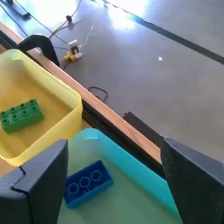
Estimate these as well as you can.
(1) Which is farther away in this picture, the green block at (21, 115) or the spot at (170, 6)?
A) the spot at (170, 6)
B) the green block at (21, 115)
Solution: A)
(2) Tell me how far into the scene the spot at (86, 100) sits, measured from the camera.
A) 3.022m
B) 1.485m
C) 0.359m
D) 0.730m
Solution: C)
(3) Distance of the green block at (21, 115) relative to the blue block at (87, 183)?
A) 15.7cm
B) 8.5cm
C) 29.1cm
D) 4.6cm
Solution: A)
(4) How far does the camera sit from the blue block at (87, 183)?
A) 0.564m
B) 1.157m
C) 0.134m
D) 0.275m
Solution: D)
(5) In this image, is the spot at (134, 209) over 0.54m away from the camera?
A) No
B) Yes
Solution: A)
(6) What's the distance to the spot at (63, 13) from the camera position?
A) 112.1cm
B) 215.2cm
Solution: B)
